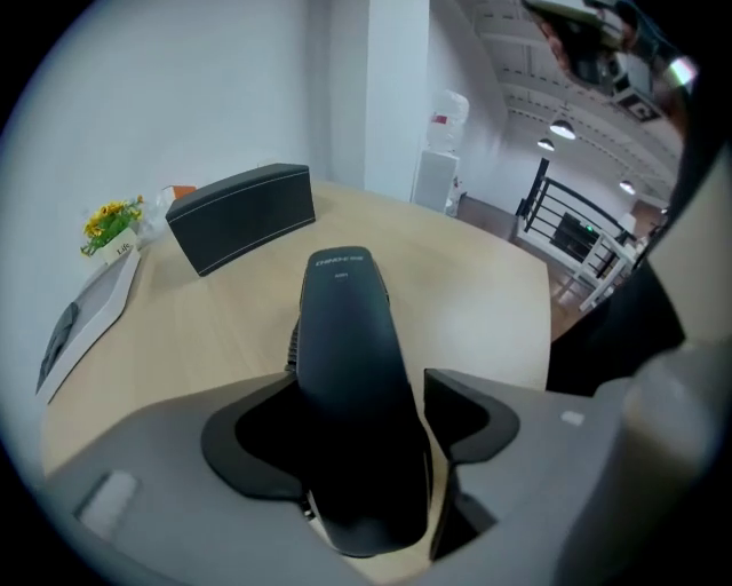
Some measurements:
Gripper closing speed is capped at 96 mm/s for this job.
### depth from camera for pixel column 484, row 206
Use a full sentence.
The camera is separated from pixel column 484, row 206 by 2544 mm.

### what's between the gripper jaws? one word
handset

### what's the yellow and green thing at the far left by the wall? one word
flowers

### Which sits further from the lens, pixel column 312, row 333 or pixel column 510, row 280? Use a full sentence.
Out of pixel column 510, row 280 and pixel column 312, row 333, the one further from the camera is pixel column 510, row 280.

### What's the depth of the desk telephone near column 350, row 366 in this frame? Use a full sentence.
The z-distance from the camera to the desk telephone near column 350, row 366 is 100 mm.

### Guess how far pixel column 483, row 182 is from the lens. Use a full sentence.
Pixel column 483, row 182 is at a depth of 2467 mm.

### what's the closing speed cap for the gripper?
96 mm/s

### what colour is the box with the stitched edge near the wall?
black

